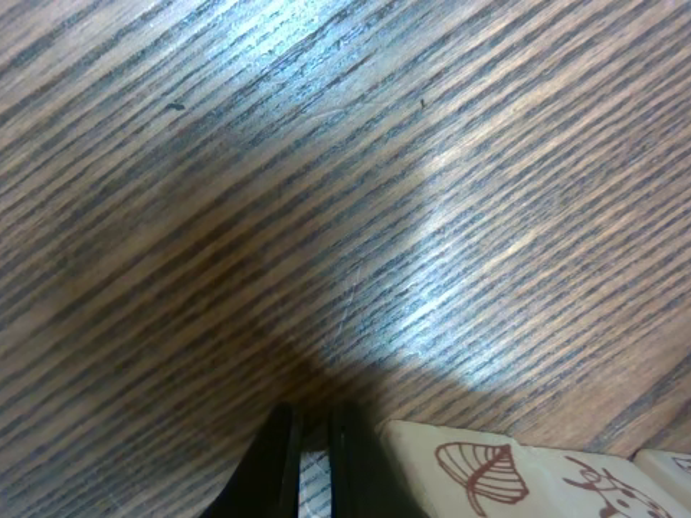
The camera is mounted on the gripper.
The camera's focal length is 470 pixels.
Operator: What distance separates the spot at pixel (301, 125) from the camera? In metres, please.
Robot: 0.084 m
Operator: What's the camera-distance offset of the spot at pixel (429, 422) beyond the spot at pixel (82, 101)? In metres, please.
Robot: 0.024 m
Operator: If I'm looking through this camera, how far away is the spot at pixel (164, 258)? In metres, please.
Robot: 0.085 m
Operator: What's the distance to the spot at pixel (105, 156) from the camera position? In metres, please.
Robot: 0.080 m
